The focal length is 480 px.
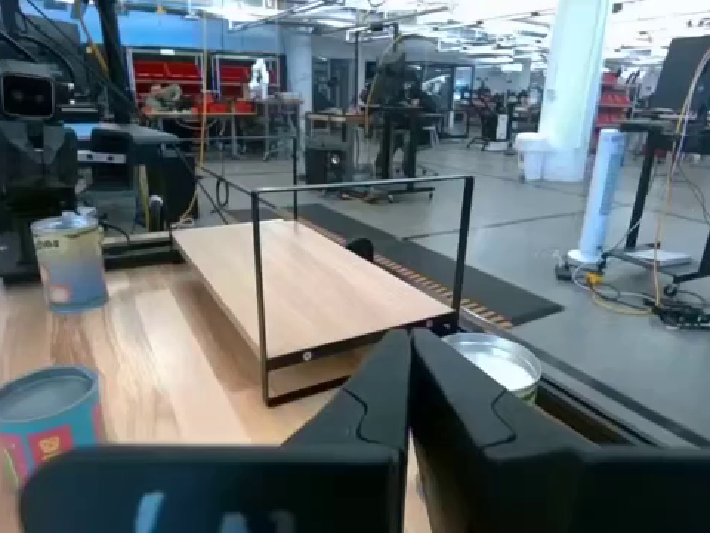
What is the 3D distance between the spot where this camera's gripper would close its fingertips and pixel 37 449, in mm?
309

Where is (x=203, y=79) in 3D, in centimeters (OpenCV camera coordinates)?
(-129.9, -160.3, 413.0)

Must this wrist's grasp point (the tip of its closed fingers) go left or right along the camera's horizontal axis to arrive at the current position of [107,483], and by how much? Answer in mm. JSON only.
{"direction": "left", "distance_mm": 31}

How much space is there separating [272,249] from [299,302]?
179mm

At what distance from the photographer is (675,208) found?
3588 mm

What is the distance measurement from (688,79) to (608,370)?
1512 millimetres

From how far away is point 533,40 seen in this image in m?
4.584

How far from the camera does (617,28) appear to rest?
13.132 feet

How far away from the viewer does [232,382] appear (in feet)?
1.419

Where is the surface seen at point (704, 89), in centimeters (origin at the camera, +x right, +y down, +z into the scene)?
(167.3, -84.6, 224.8)

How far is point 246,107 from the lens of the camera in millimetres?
4413

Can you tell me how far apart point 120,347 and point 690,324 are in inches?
104.88

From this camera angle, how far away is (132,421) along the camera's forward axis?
379 mm

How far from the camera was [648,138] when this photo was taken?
8.705 feet

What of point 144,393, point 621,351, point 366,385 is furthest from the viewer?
point 621,351

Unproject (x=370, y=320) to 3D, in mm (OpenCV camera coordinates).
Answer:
(15, 51, 456)

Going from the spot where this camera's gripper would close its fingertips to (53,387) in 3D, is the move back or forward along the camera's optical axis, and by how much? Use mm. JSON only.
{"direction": "forward", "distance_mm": 223}

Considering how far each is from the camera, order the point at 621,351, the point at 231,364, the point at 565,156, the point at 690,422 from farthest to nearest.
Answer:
the point at 565,156 > the point at 621,351 > the point at 690,422 > the point at 231,364

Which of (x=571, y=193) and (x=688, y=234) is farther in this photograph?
(x=571, y=193)

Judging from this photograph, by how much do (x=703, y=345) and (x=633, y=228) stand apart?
106.1 cm

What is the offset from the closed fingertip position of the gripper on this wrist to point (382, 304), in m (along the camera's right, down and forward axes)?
(0.016, 0.019, 0.385)

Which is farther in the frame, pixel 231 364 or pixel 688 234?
pixel 688 234

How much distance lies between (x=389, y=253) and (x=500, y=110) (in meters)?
2.513

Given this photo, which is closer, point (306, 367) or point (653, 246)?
point (306, 367)

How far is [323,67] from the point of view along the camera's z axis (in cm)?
453.5

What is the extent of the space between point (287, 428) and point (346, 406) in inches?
12.90

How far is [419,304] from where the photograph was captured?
49.6 cm
